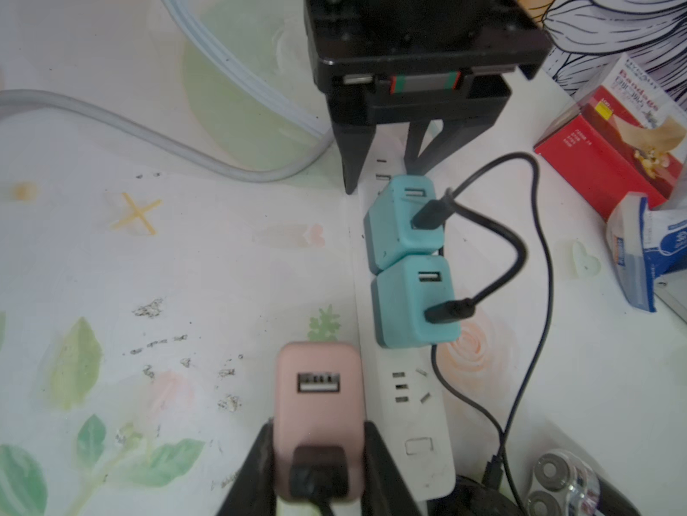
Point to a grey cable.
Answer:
(91, 111)

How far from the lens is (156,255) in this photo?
0.17 meters

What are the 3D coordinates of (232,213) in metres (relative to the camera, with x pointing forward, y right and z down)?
(0.192, -0.076, -0.028)

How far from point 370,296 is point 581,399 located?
201mm

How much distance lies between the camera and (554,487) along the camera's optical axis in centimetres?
18.3

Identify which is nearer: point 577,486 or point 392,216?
point 392,216

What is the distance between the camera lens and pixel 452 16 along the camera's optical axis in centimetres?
11.8

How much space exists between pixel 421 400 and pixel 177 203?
18.4cm

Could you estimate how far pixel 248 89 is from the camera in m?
0.23

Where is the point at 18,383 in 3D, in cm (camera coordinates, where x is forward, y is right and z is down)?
(12.9, -16.6, 5.9)

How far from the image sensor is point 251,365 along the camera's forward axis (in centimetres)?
16.8

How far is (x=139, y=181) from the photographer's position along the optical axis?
0.18 meters

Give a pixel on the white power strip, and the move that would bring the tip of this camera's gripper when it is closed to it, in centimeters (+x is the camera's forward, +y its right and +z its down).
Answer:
[407, 401], offset (5.9, 4.1, 1.6)

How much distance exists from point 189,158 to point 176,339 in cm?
11.4

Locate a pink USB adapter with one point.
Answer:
(316,388)

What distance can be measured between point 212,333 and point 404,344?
0.11 m

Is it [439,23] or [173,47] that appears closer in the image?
[439,23]

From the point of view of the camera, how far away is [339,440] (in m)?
0.08

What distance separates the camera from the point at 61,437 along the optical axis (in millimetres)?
129

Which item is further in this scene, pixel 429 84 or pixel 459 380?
pixel 459 380
